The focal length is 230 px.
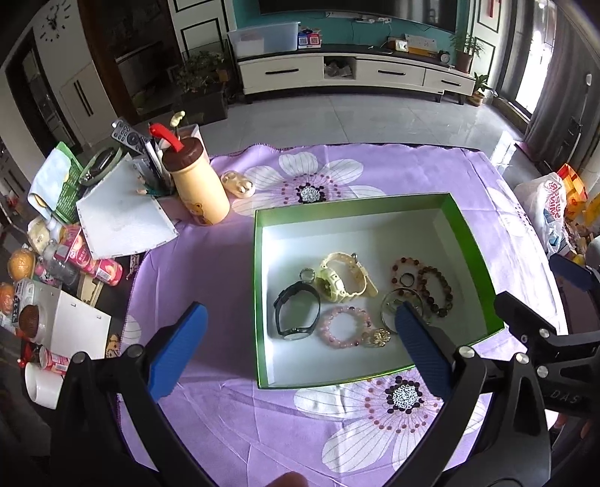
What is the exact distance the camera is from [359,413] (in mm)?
203

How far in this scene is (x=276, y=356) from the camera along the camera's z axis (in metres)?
0.25

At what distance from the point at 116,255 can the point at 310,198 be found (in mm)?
315

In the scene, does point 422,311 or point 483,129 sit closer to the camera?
point 422,311

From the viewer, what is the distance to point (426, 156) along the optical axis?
43.2 cm

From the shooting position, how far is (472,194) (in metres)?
0.37

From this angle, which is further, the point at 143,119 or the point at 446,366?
the point at 143,119

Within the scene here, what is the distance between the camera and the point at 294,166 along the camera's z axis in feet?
1.42

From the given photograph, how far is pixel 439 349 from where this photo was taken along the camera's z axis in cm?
6.7

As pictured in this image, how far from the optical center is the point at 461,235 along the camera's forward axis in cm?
26.0

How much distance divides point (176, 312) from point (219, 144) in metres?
1.25

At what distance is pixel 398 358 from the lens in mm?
234

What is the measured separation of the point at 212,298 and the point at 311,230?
0.552ft

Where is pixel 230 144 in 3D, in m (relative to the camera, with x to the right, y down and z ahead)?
(-0.422, -0.568, 1.275)

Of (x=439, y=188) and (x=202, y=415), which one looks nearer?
(x=202, y=415)

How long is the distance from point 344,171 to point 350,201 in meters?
0.15

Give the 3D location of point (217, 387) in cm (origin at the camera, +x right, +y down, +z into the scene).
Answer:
(-10.2, 18.5, 22.8)

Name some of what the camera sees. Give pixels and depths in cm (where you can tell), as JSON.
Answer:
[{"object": "green box", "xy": [258, 292], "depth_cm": 24.2}, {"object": "white earbud case", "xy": [240, 183], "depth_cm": 39.1}, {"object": "brown cap", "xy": [182, 156], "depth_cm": 26.0}, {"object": "small ring", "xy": [308, 274]}, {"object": "cream watch", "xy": [343, 278]}, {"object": "pink bead bracelet", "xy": [345, 326]}]
